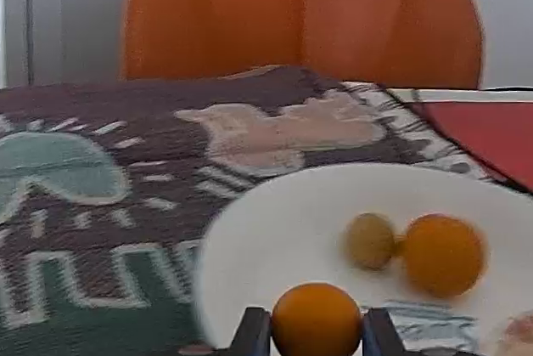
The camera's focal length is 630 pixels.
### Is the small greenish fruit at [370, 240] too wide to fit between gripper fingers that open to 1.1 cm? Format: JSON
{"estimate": true}

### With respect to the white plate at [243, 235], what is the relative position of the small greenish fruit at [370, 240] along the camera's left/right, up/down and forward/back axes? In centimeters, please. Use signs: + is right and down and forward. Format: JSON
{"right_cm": 5.9, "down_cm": 0.5, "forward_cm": 3.1}

